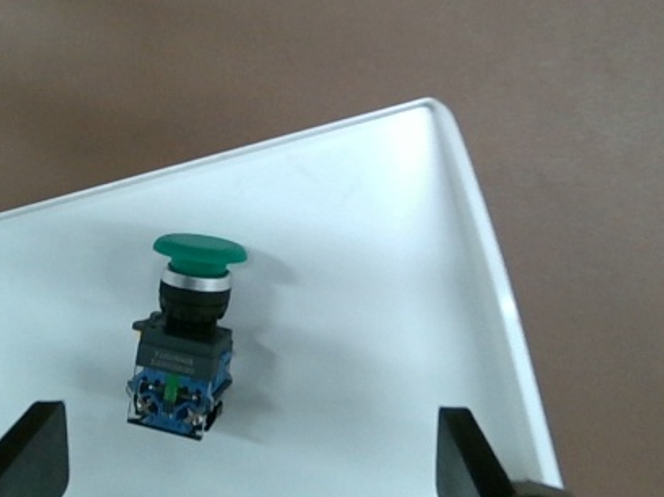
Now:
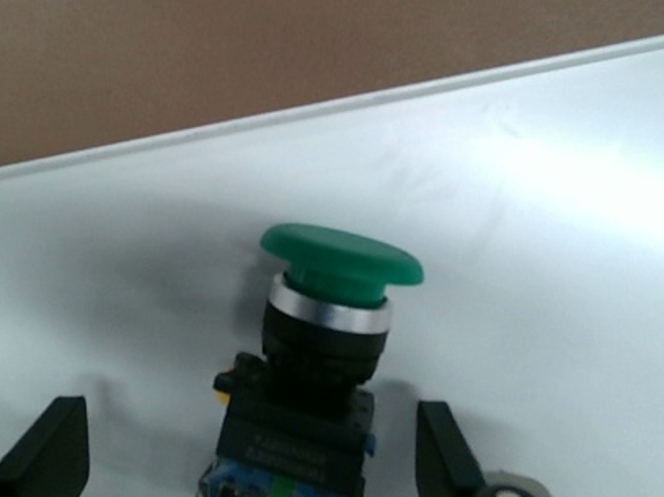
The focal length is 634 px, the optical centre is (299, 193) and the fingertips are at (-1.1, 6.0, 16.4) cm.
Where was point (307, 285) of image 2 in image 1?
[180, 268]
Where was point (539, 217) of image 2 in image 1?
[319, 219]
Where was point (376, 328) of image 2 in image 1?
[221, 288]
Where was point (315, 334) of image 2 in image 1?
[186, 294]
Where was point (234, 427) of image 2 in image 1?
[144, 349]
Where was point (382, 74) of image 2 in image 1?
[227, 138]
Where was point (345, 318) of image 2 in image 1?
[201, 284]
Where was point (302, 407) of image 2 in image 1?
[181, 335]
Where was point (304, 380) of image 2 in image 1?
[183, 320]
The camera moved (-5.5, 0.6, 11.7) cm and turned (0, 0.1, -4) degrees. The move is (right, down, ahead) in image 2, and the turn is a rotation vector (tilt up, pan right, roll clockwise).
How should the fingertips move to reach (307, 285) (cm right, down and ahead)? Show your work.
In image 1: (180, 268)
Lens distortion: small
Without the rotation = (180, 268) rotated by (0, -0.1, 4) degrees = (174, 260)
Parallax in x = 174 - 307 = -133 px
Pixels from centre = 174 - 299 = -125 px
Depth = (focal length * move right - pixels from centre * move ahead) / parallax = (634 * (-5.5) - (-125) * 11.7) / (-133) = (-3487 - (-1462.5)) / (-133) = -2024.5 / (-133) = 15.2 cm
Right of the camera = (x - centre x) * depth / focal length = (307 - 299) * 15.2 / 634 = 0.2 cm
Down from the camera = (y - centre y) * depth / focal length = (285 - 193) * 15.2 / 634 = 2.2 cm
Offset = (right, down, depth) - fingertips = (0.2, 2.2, 15.2) - (-1.1, 6.0, 16.4) = (1.3, -3.8, -1.2) cm
Would the fingertips close on that exact spot? no
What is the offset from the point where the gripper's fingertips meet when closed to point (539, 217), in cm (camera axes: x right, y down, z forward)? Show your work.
In image 1: (319, 219)
Lens distortion: small
Without the rotation = (319, 219) rotated by (0, -0.1, 4) degrees = (316, 220)
Parallax in x = 316 - 539 = -223 px
Pixels from centre = 316 - 299 = 17 px
Depth = (focal length * move right - pixels from centre * move ahead) / parallax = (634 * (-5.5) - 17 * 11.7) / (-223) = (-3487 - 198.9) / (-223) = -3685.9 / (-223) = 16.5 cm
Right of the camera = (x - centre x) * depth / focal length = (539 - 299) * 16.5 / 634 = 6.2 cm
Down from the camera = (y - centre y) * depth / focal length = (217 - 193) * 16.5 / 634 = 0.6 cm
Offset = (right, down, depth) - fingertips = (6.2, 0.6, 16.5) - (-1.1, 6.0, 16.4) = (7.3, -5.4, 0.1) cm
Would the fingertips close on that exact spot? no
